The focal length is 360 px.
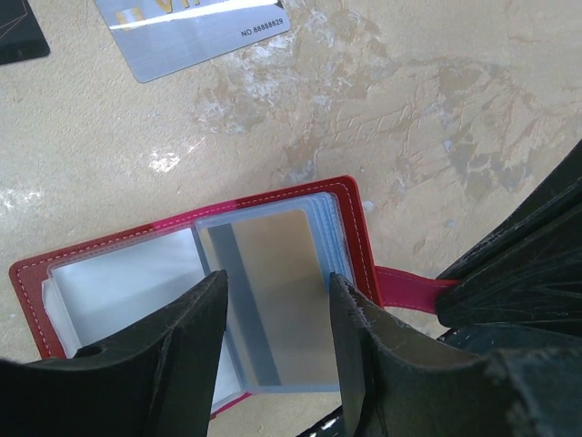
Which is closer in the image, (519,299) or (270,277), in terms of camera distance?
(519,299)

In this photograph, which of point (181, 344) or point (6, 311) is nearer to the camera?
point (181, 344)

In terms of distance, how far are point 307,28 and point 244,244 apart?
0.406 feet

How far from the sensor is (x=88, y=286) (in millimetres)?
153

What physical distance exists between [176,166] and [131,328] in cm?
9.9

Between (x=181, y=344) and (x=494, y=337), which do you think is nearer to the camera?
(x=181, y=344)

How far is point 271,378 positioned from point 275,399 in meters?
0.034

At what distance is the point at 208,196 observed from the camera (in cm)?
17.6

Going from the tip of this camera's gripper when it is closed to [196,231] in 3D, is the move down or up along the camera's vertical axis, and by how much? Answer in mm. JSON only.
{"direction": "up", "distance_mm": 20}

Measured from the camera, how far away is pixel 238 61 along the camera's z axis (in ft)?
0.585

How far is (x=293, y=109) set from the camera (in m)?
0.192

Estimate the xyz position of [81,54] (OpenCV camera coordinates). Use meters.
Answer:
(-0.093, -0.072, 0.151)

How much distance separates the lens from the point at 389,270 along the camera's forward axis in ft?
0.495

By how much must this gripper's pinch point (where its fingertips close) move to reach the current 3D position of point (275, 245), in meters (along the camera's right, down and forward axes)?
(-0.001, -0.014, 0.006)

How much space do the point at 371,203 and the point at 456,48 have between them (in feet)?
0.406

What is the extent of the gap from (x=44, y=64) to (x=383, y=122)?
0.567 feet

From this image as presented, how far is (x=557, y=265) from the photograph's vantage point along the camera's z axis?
10.1 centimetres

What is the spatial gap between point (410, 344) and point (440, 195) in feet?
0.601

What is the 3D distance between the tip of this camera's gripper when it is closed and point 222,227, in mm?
36

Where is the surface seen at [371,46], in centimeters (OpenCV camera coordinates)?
(4.4, -10.4, 20.9)

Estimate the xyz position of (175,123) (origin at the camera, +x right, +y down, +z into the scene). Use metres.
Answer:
(-0.058, -0.047, 0.168)

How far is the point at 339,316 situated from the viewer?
115 mm

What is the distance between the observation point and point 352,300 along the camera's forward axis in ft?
0.354

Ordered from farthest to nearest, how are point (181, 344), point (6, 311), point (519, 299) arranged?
point (6, 311) → point (519, 299) → point (181, 344)

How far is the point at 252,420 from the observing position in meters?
0.192

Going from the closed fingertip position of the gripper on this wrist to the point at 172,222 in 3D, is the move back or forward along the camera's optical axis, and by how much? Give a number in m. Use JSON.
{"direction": "forward", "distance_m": 0.019}

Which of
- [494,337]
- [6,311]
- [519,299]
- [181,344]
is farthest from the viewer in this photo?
[494,337]
